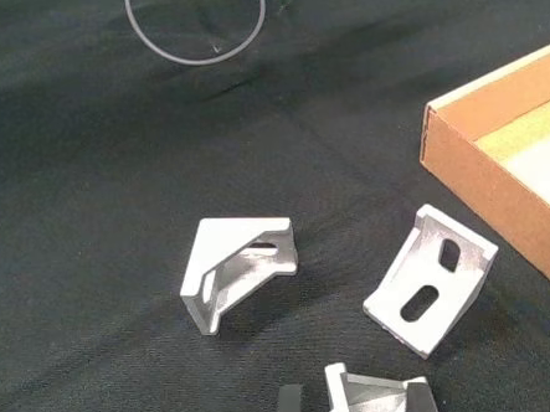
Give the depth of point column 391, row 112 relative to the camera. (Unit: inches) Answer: About 11.9in
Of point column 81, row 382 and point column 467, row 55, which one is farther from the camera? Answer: Point column 467, row 55
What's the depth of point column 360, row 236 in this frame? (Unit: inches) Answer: About 9.6in
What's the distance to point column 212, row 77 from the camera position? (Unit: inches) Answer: About 13.5in
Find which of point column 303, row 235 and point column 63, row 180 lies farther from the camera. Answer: Point column 63, row 180
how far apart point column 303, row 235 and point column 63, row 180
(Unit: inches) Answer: About 5.7in
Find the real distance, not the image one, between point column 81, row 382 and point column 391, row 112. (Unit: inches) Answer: About 8.8in
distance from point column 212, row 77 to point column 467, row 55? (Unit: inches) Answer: About 6.9in
